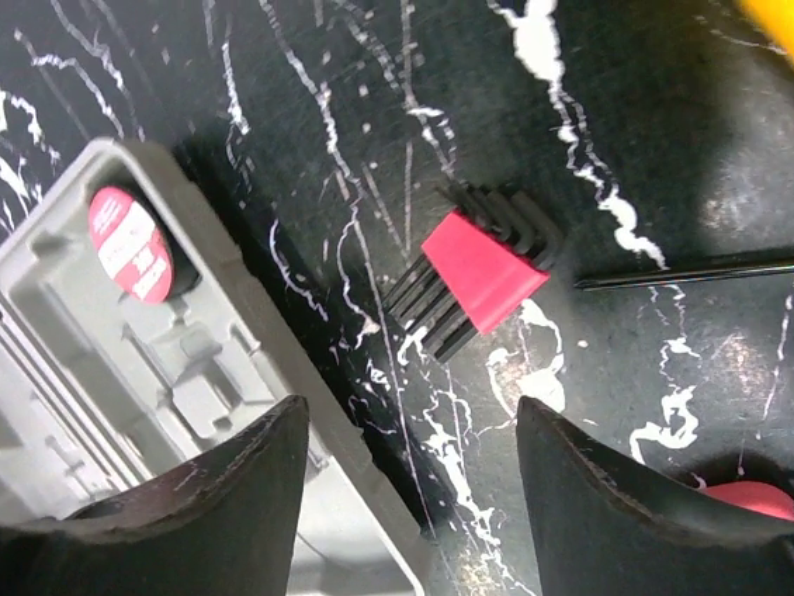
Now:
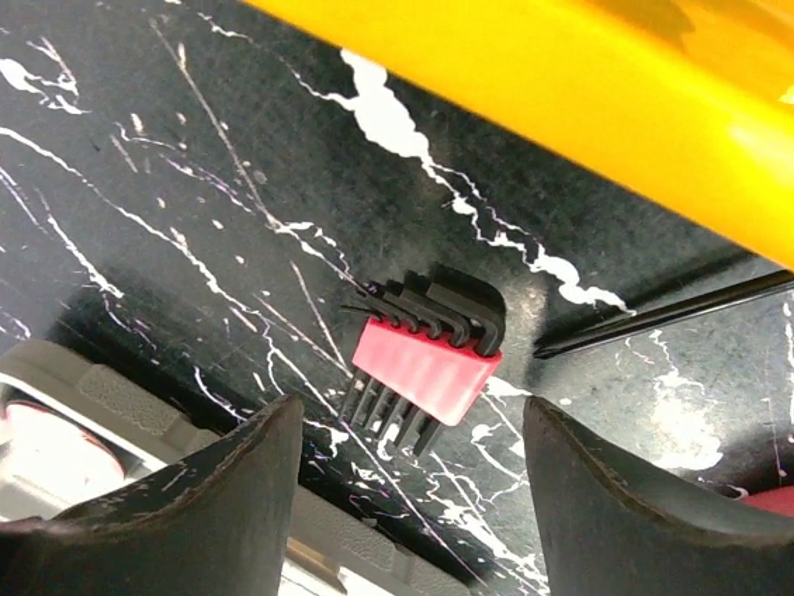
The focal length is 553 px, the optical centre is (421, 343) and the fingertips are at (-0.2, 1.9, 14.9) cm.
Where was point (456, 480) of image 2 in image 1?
[455, 403]
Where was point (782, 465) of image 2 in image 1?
[742, 462]
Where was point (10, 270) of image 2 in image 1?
[162, 81]
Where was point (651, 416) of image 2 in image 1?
[649, 380]
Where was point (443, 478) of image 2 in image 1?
[444, 398]
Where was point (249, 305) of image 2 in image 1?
[353, 173]
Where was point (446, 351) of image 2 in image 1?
[505, 257]
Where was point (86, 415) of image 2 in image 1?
[174, 215]
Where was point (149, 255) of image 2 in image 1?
[291, 102]
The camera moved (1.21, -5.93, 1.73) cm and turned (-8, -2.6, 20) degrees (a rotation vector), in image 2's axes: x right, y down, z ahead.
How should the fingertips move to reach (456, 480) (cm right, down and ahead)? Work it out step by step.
Same point in image 1: (455, 403)
Lens distortion: small
With the camera's turn undone = (455, 403) rotated by (8, 2.6, -20) degrees = (485, 308)
Disparity in y = 308 - 480 = -172 px
Pixels from centre = 308 - 343 = -35 px
Depth = (focal length * move down - pixels from centre * move ahead) / disparity = (553 * (-5.93) - (-35) * 1.73) / (-172) = (-3279.29 - (-60.55)) / (-172) = -3218.74 / (-172) = 18.7 cm
Right of the camera = (x - centre x) * depth / focal length = (456 - 421) * 18.7 / 553 = 1.2 cm
Down from the camera = (y - centre y) * depth / focal length = (480 - 343) * 18.7 / 553 = 4.6 cm
From the fingertips = (right, down, depth) - fingertips = (1.2, 4.6, 18.7) - (-0.2, 1.9, 14.9) = (1.4, 2.7, 3.8) cm
Would the fingertips close on that exact spot? no
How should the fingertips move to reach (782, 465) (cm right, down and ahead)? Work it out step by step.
Same point in image 1: (742, 462)
Lens distortion: small
With the camera's turn undone = (742, 462) rotated by (8, 2.6, -20) degrees = (783, 264)
Disparity in y = 264 - 465 = -201 px
Pixels from centre = 264 - 343 = -79 px
Depth = (focal length * move down - pixels from centre * move ahead) / disparity = (553 * (-5.93) - (-79) * 1.73) / (-201) = (-3279.29 - (-136.67)) / (-201) = -3142.62 / (-201) = 15.6 cm
Right of the camera = (x - centre x) * depth / focal length = (782 - 421) * 15.6 / 553 = 10.2 cm
Down from the camera = (y - centre y) * depth / focal length = (465 - 343) * 15.6 / 553 = 3.4 cm
From the fingertips = (right, down, depth) - fingertips = (10.2, 3.4, 15.6) - (-0.2, 1.9, 14.9) = (10.4, 1.5, 0.7) cm
Would the fingertips close on that exact spot? no
